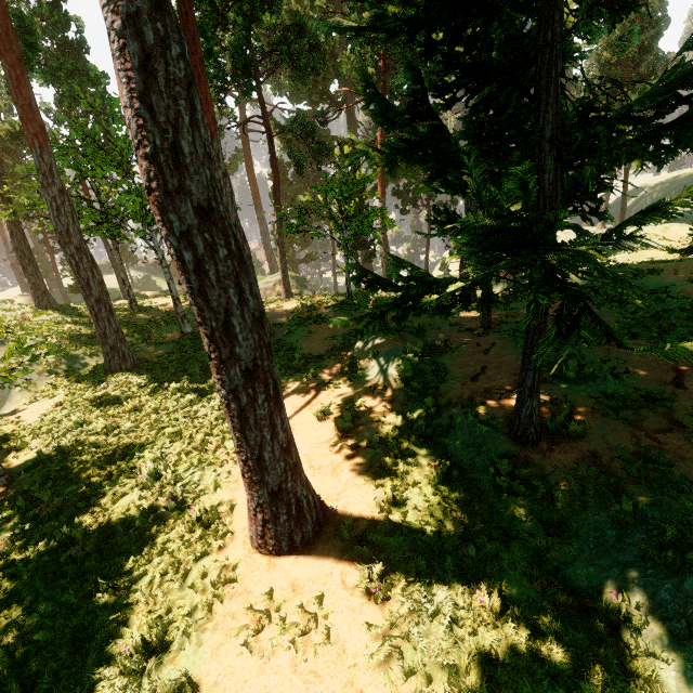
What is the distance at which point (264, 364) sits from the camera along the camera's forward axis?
16.5 feet

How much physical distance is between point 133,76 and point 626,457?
8837 mm

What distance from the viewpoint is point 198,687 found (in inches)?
174

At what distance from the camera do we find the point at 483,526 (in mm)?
5691

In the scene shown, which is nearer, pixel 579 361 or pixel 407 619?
pixel 407 619

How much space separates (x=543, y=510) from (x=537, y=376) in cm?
225

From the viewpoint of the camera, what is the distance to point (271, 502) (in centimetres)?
563

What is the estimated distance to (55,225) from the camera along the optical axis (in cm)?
1347

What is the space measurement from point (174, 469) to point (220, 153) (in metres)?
13.1

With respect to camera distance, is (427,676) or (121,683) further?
(121,683)

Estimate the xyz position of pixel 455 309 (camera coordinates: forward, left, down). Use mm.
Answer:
(18234, -5727, -1966)

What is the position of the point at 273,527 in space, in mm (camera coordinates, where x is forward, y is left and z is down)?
(5777, 1219, 3024)

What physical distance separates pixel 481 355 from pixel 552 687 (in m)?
8.54

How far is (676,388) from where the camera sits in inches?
295

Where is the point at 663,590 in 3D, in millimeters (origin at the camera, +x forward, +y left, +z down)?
(4109, -3756, 2896)

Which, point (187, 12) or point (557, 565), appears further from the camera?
point (187, 12)

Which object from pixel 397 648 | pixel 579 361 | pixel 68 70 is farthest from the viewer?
pixel 68 70

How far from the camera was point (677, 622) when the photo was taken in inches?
153

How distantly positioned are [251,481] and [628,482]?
605cm

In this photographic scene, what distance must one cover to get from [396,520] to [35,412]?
14356 millimetres

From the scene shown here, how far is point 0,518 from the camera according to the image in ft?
26.0

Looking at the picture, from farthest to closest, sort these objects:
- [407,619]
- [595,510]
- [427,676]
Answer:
[595,510]
[407,619]
[427,676]

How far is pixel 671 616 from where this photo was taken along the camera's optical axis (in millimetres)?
3947
